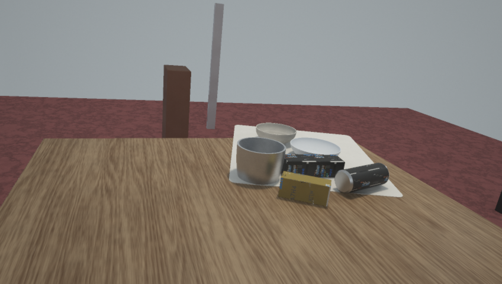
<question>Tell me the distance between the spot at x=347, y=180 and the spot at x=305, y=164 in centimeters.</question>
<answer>11.0</answer>
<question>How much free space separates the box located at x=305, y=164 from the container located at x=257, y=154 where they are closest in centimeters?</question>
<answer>0.7</answer>
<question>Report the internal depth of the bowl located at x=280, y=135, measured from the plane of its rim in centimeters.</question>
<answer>4.1</answer>
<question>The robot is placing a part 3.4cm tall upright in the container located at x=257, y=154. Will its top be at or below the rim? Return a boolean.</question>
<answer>true</answer>
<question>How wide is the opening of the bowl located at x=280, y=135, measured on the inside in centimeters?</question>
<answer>11.9</answer>
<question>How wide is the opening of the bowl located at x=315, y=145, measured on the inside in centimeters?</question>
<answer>13.4</answer>
